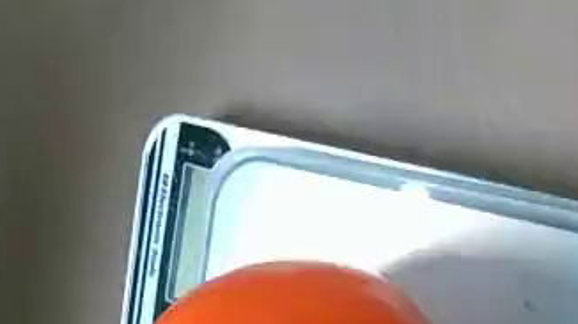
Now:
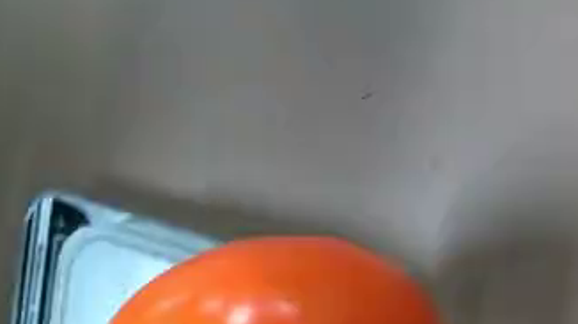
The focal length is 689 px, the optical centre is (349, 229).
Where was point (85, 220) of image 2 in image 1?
[225, 145]
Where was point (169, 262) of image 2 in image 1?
[348, 182]
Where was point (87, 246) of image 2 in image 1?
[239, 169]
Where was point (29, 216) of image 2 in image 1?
[150, 146]
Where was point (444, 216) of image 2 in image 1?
out of view
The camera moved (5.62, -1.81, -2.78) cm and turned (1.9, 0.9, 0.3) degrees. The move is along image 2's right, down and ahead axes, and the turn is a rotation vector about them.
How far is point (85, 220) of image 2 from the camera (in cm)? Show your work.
In image 1: (225, 145)
Lens distortion: small
Corrected for the turn = (225, 145) rotated by (-1.9, -0.9, -0.3) degrees = (214, 169)
Shift in x = 214 - 85 = 129 px
Pixels from centre = 214 - 349 = -135 px
Depth = (focal length × move right - pixels from centre × move ahead) / shift = (689 × 5.62 - (-135) × (-2.78)) / 129 = (3872.18 - 375.3) / 129 = 3496.88 / 129 = 27.1 cm
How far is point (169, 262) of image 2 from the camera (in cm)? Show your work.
In image 1: (348, 182)
Lens distortion: small
Corrected for the turn = (348, 182) rotated by (-1.9, -0.9, -0.3) degrees = (337, 205)
Shift in x = 337 - 169 = 168 px
Pixels from centre = 337 - 349 = -12 px
Depth = (focal length × move right - pixels from centre × move ahead) / shift = (689 × 5.62 - (-12) × (-2.78)) / 168 = (3872.18 - 33.36) / 168 = 3838.82 / 168 = 22.9 cm
